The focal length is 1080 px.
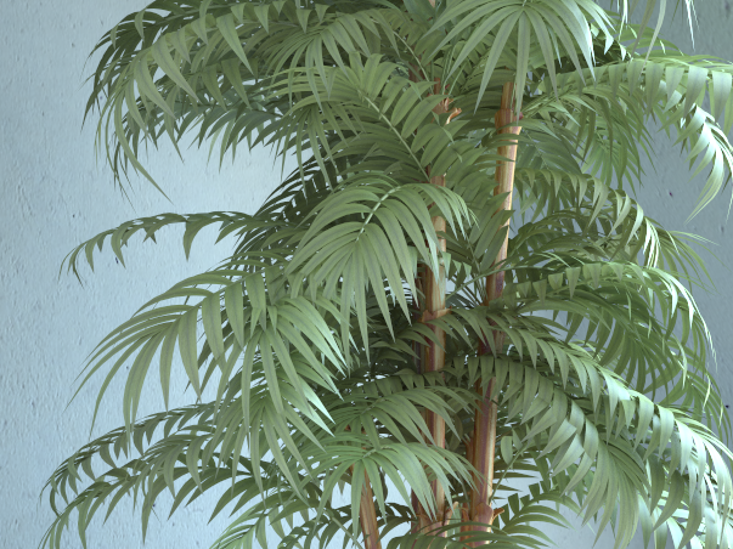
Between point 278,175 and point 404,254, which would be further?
point 278,175

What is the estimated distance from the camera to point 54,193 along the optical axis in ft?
7.15

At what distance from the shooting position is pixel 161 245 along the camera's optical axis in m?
2.29

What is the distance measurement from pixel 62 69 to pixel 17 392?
0.66m

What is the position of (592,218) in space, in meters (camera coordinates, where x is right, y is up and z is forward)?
(0.29, 0.07, 1.39)

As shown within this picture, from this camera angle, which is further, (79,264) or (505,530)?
(79,264)

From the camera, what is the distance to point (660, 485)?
44.8 inches

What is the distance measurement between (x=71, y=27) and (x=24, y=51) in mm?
113

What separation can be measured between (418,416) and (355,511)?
15 cm

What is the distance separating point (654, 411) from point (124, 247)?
53.9 inches

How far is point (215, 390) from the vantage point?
7.66ft

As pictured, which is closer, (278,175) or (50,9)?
(50,9)

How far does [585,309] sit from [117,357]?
1.19m

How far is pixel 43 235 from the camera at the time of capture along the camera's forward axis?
2.16 meters

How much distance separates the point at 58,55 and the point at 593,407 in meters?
1.48

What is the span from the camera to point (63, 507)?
2.15m

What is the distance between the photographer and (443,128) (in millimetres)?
1189

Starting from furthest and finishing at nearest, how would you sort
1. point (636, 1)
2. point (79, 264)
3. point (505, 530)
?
1. point (79, 264)
2. point (505, 530)
3. point (636, 1)

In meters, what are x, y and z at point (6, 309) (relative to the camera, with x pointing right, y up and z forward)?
(-0.71, -0.07, 2.11)

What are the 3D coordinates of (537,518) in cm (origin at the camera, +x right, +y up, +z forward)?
(22, -31, 139)

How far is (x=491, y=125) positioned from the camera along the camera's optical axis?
4.68 feet

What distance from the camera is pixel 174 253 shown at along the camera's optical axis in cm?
231

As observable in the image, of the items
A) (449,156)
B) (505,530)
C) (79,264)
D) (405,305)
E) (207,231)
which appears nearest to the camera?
(405,305)
